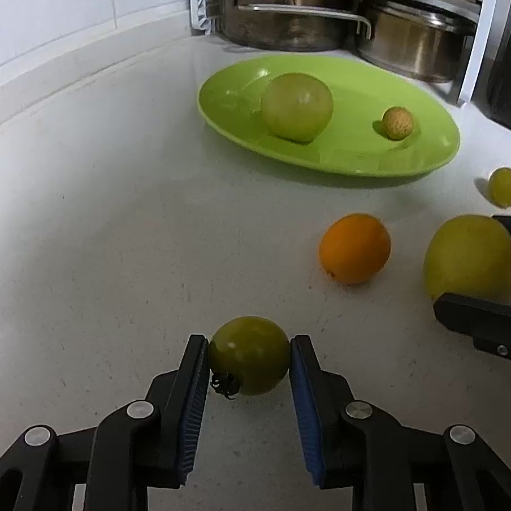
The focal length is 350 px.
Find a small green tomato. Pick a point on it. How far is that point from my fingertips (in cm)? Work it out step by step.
Where the fingertips would meet: at (249, 347), depth: about 13.1 cm
Small green tomato: at (248, 362), depth: about 10.8 cm
Ahead = object depth - fingertip depth = 10.8 - 13.1 = -2.3 cm
Right of the fingertips: about 0.0 cm
Down from the fingertips: about -0.1 cm
Distance = sqrt(ahead^2 + right^2 + down^2) = sqrt((-2.3)^2 + 0.0^2 + (-0.1)^2) = 2.3 cm
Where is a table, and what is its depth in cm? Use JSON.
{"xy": [38, 235], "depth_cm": 18.7}
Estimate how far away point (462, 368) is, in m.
0.136
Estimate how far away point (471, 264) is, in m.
0.124
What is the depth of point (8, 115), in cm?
30.0
